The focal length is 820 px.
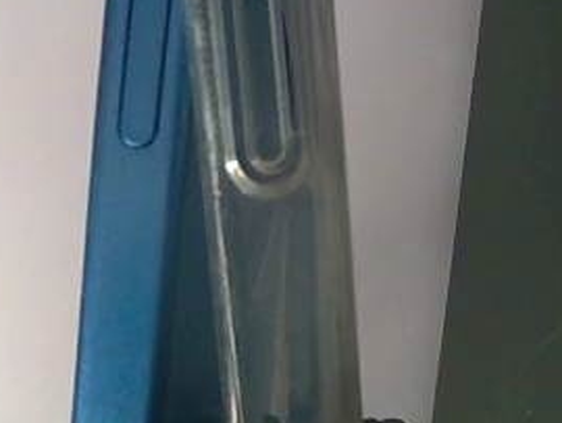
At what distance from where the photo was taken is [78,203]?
2.454 ft

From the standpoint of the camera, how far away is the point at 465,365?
0.721 m

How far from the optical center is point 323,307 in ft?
0.202

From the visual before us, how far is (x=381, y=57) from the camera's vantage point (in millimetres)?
791

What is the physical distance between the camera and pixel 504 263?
2.202ft

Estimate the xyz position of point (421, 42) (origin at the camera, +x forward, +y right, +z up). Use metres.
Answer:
(0.796, 0.139, 0.166)

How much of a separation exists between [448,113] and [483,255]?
163 millimetres

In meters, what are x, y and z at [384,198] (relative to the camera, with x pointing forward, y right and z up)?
(0.793, 0.100, 0.013)

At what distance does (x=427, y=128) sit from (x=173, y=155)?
0.747m

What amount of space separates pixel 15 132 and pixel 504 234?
439 millimetres

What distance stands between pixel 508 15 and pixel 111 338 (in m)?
0.699

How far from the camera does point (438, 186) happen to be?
79.9cm

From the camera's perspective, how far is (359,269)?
31.27 inches

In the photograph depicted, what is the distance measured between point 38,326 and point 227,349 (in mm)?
725

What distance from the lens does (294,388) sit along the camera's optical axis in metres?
0.062

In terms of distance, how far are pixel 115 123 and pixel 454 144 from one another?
75.4cm

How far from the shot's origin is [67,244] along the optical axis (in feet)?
2.454

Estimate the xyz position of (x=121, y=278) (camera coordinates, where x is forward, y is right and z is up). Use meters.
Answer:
(0.070, -0.014, -0.006)
